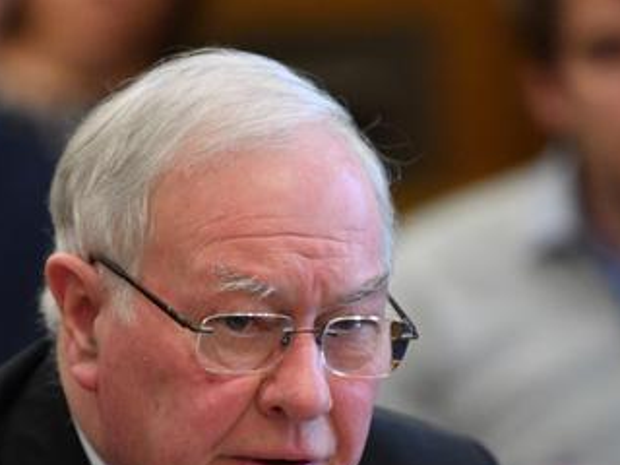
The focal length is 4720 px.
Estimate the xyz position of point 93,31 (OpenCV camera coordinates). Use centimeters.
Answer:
(-46, -43, 1001)

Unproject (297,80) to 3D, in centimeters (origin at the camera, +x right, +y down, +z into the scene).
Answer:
(-1, -14, 442)

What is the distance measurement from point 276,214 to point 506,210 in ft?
13.3

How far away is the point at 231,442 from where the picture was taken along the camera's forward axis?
13.9 ft

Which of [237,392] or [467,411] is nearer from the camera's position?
[237,392]

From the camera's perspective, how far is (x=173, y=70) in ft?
14.4

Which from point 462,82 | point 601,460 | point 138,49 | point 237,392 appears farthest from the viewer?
point 462,82

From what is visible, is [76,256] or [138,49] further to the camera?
[138,49]

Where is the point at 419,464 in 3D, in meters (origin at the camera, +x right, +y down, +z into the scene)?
(0.11, 0.24, 4.88)

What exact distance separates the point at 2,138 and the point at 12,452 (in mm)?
4212

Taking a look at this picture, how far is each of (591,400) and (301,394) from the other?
12.0 feet

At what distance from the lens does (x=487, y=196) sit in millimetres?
8383

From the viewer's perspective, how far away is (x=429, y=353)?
794 centimetres

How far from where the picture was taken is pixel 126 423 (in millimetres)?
4336

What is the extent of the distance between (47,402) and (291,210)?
21.9 inches

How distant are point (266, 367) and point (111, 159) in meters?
0.25

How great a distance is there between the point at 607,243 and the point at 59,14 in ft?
7.91

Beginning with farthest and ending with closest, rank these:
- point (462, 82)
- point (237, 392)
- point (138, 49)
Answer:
point (462, 82)
point (138, 49)
point (237, 392)

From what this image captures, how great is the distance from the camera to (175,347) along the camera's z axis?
420 cm

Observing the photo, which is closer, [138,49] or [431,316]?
[431,316]

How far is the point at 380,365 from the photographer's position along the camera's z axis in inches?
170

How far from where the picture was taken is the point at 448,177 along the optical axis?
12315 mm

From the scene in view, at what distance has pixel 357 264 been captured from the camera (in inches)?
168
